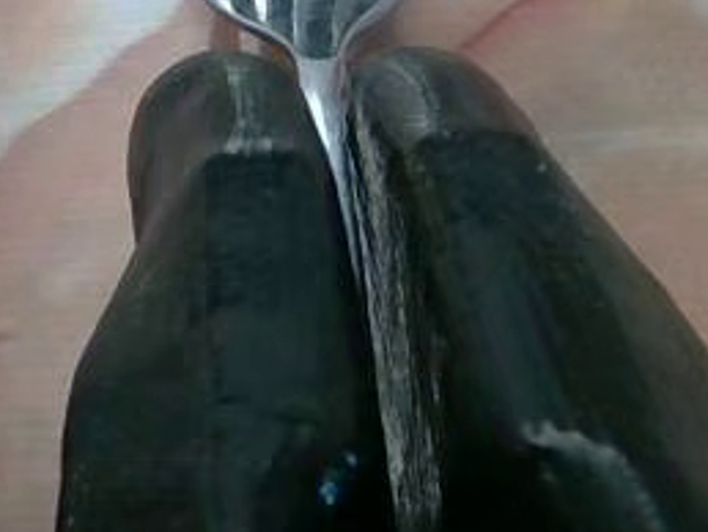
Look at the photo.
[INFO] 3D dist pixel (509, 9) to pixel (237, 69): 4.0cm
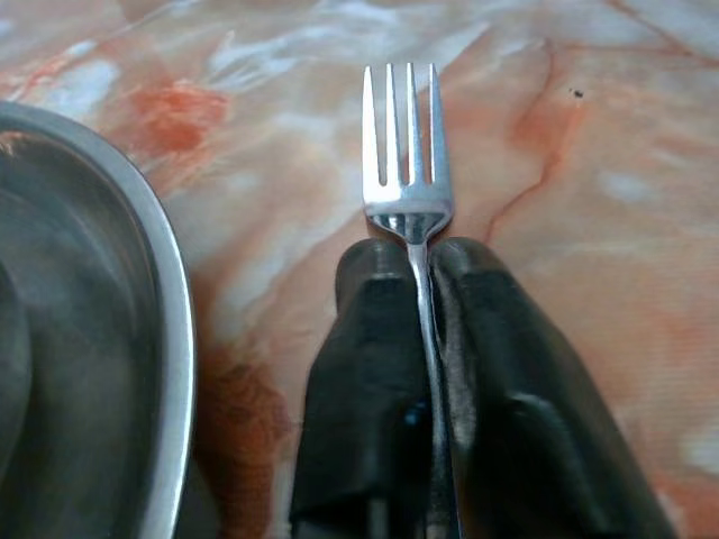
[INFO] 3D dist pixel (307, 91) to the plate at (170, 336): 11.1cm
